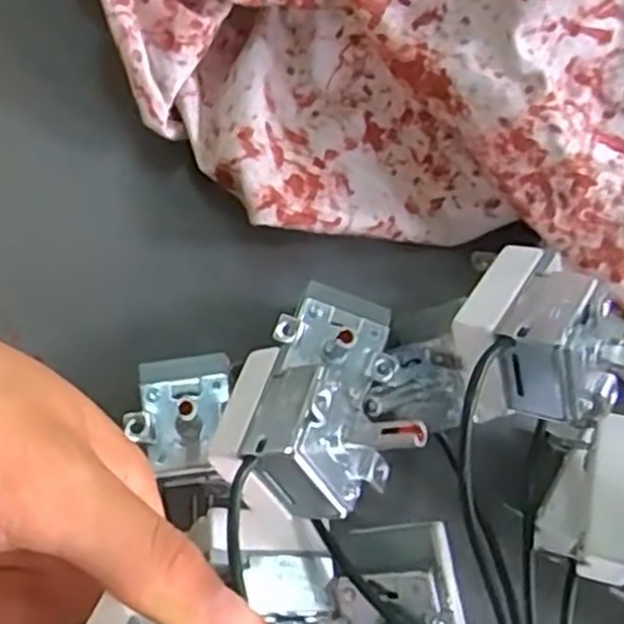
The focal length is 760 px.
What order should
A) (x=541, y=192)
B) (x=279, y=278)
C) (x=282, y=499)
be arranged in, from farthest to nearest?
(x=279, y=278) > (x=541, y=192) > (x=282, y=499)

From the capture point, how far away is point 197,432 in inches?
8.21

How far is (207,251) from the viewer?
26.2cm

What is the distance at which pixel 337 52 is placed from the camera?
266mm

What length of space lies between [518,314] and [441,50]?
0.285ft

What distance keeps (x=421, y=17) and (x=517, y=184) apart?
5.9 cm

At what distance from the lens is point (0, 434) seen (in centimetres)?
14.0

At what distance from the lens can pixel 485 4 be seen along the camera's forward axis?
0.228 m

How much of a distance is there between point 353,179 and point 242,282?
0.169ft

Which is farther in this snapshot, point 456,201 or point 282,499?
point 456,201

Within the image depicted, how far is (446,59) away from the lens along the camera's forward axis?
0.228 m

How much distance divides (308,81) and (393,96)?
0.101 feet

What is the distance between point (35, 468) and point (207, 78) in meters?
0.168

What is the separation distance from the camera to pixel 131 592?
0.142 meters

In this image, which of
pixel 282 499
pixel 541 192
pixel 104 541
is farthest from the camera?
pixel 541 192

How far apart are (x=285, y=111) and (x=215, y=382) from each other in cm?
10.2

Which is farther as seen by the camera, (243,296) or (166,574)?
(243,296)

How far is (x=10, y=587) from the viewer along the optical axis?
0.548 ft

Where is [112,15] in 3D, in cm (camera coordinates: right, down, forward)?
(-6.5, -9.7, 23.6)

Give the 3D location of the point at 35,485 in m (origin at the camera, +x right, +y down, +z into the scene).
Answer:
(-0.052, 0.032, 0.139)

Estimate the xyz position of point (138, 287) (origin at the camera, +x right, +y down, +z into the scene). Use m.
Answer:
(-0.062, -0.009, 0.264)

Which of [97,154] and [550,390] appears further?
[97,154]

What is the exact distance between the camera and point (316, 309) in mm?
219
